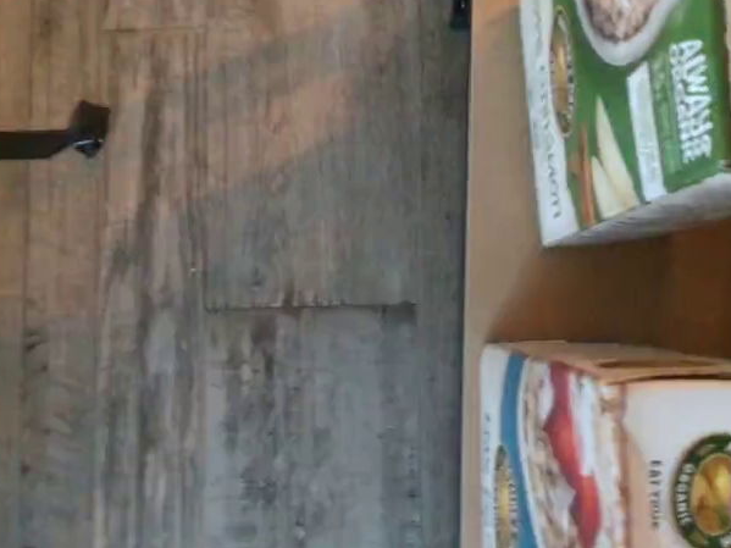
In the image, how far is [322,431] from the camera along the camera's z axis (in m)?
0.453

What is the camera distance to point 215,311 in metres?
0.463

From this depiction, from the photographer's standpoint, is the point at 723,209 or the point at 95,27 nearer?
the point at 723,209

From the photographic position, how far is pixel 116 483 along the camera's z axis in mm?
461

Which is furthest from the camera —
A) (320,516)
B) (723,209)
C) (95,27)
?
(95,27)

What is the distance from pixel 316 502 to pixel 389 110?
0.810 feet

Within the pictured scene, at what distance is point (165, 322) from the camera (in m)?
0.465

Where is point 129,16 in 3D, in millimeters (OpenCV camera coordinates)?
(-151, -165, 482)

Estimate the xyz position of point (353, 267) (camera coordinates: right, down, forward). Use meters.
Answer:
(-0.008, -0.004, 0.458)

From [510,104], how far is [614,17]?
151 mm

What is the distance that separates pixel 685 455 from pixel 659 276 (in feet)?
0.700

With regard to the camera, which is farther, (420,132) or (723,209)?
(420,132)

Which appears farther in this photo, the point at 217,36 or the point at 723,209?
the point at 217,36

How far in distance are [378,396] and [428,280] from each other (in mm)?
78

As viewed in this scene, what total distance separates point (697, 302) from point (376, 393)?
0.626 ft

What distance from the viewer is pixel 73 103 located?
48.2cm

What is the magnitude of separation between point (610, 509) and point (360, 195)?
311 mm

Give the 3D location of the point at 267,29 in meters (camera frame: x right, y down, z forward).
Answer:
(-0.062, -0.154, 0.474)

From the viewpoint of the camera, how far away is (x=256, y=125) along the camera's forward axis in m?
0.469

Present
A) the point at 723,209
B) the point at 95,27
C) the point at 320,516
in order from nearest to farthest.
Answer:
the point at 723,209, the point at 320,516, the point at 95,27

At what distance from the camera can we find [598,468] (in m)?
0.182

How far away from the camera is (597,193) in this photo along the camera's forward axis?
0.864ft

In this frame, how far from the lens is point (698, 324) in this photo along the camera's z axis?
0.364m
